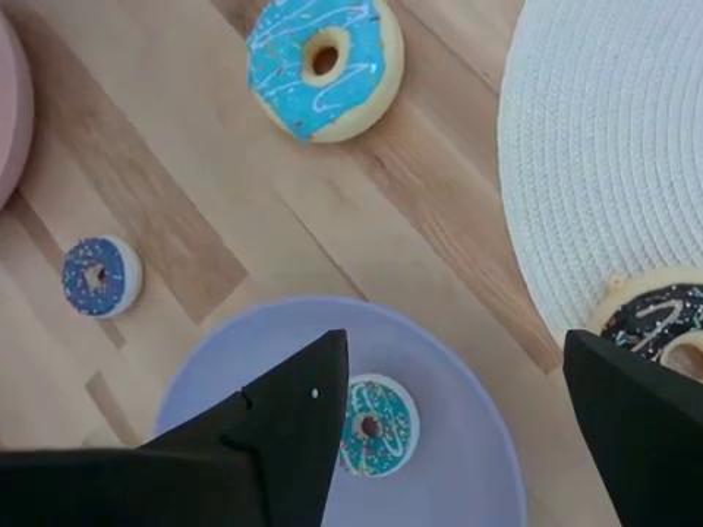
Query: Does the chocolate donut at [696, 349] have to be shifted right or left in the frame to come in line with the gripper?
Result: left
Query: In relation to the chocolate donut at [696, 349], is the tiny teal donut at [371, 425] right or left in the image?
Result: left
